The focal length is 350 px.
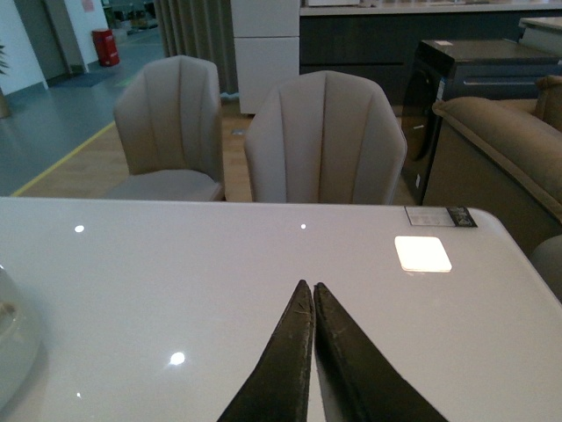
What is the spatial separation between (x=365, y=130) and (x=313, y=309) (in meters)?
0.978

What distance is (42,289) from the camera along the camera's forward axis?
59.2 centimetres

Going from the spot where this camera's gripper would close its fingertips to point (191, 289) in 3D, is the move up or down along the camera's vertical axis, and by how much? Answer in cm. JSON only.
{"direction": "down", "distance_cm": 10.4}

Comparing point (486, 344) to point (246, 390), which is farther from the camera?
point (486, 344)

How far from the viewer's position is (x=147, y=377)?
0.456 metres

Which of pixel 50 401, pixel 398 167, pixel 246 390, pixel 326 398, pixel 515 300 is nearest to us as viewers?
pixel 246 390

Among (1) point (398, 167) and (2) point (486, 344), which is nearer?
(2) point (486, 344)

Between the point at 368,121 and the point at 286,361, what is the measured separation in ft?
3.269

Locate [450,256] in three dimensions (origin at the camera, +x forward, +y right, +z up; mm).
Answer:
(657, 320, -78)

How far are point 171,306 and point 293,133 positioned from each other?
64.7cm

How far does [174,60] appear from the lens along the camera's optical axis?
1.305 m

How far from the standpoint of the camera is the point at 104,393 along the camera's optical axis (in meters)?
0.440

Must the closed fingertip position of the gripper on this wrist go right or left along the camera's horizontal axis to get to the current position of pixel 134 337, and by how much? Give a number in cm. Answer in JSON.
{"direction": "left", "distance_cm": 22.3}

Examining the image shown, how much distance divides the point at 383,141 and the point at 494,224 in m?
0.365

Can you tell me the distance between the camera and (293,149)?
1.049 metres

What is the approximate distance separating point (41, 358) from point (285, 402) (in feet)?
1.836

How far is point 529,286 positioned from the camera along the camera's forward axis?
59.0 centimetres

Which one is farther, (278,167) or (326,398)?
(278,167)

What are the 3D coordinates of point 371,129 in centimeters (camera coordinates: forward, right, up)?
(98.7, 25.6, 24.1)

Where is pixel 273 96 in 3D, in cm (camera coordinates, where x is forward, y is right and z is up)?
(100.6, -2.2, 34.2)

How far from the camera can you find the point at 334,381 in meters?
0.074

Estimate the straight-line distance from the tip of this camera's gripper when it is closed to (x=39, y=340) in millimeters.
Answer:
548

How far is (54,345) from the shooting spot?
495 millimetres

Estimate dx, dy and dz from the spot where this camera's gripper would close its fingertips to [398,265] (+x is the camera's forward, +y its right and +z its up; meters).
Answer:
(0.537, 0.205, -0.069)

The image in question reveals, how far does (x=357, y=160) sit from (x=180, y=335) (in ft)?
2.389

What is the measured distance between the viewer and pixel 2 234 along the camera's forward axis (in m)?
0.736

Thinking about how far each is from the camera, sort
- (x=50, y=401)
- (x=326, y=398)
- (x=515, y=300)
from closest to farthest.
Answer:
1. (x=326, y=398)
2. (x=50, y=401)
3. (x=515, y=300)
